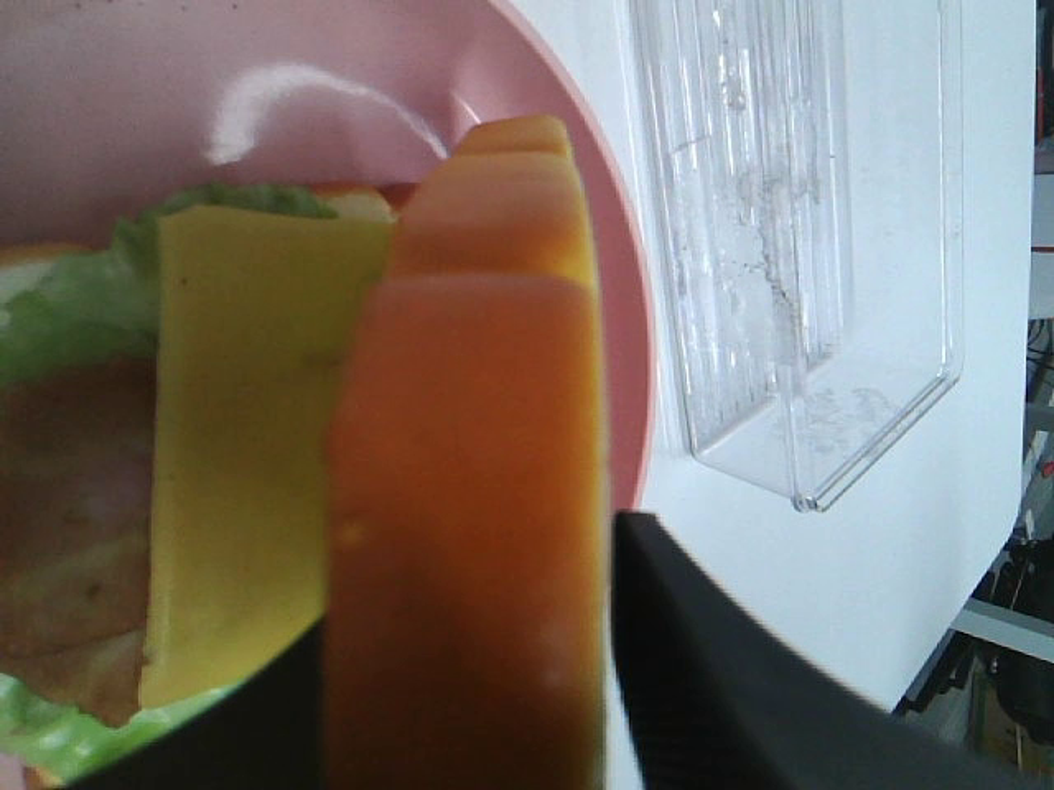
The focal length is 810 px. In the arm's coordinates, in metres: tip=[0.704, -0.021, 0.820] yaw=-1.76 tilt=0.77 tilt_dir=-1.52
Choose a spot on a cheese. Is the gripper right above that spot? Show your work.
Cheese: at (249, 413)
Spot straight below the gripper: (256, 441)
Error right in the image ≈ -0.017 m
Error up in the image ≈ 0.017 m
Image right, in the arm's axes = (cos(yaw), sin(yaw)) = (cos(-1.76), sin(-1.76)) = (-0.188, -0.982)
Image up, in the arm's axes = (-sin(yaw), cos(yaw)) = (0.982, -0.188)
Move = error right × image right + error up × image up = -0.017 × (-0.188, -0.982) + 0.017 × (0.982, -0.188) = (0.020, 0.013) m
Goal = tip + move = (0.704, -0.021) + (0.020, 0.013) = (0.724, -0.008) m
Length of the move = √(0.020² + 0.013²) = 0.024 m
Lined up (within 0.02 m)? 0.024 ≥ 0.02, so no
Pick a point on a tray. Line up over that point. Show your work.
Tray: at (791, 247)
Spot straight below the gripper: (256, 441)
Error right in the image ≈ 0.235 m
Error up in the image ≈ 0.036 m
Image right, in the arm's axes = (cos(yaw), sin(yaw)) = (cos(-1.76), sin(-1.76)) = (-0.188, -0.982)
Image up, in the arm's axes = (-sin(yaw), cos(yaw)) = (0.982, -0.188)
Move = error right × image right + error up × image up = 0.235 × (-0.188, -0.982) + 0.036 × (0.982, -0.188) = (-0.009, -0.238) m
Goal = tip + move = (0.704, -0.021) + (-0.009, -0.238) = (0.695, -0.259) m
Length of the move = √((-0.009)² + (-0.238)²) = 0.238 m
Lined up already (within 0.02 m)? 0.238 ≥ 0.02, so no
